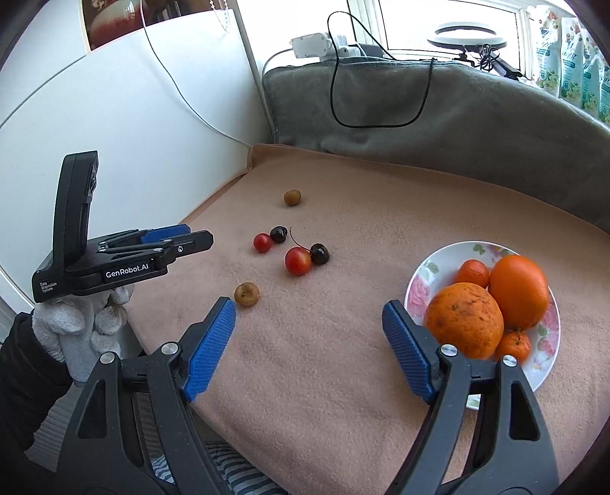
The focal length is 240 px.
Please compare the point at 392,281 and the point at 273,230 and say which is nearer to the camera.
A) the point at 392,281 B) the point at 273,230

A) the point at 392,281

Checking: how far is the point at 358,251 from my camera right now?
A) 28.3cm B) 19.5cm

A) 28.3cm

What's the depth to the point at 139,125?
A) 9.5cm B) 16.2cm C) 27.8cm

C) 27.8cm

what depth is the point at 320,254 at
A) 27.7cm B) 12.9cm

A) 27.7cm

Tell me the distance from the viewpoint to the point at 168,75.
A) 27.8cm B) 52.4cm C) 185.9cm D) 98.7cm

A) 27.8cm

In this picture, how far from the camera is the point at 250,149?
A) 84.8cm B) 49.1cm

B) 49.1cm

